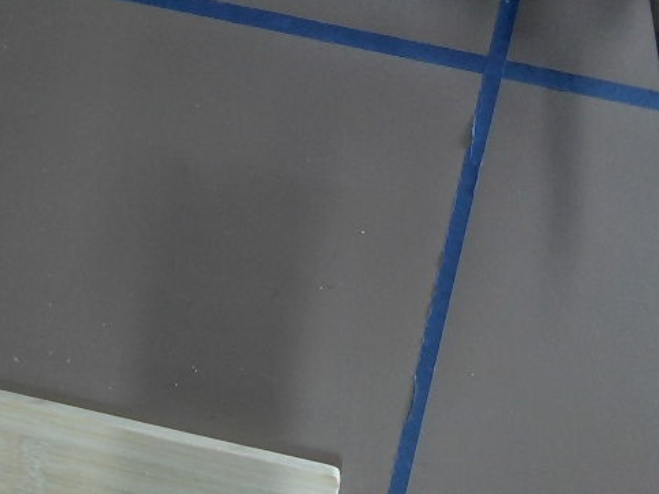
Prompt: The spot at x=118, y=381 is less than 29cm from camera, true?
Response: No.

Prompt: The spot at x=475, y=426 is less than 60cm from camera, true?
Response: Yes.

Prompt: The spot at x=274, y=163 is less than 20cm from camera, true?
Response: No.

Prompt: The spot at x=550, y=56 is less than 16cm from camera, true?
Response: No.

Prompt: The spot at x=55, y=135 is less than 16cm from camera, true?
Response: No.

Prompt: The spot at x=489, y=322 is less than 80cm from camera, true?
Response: Yes.

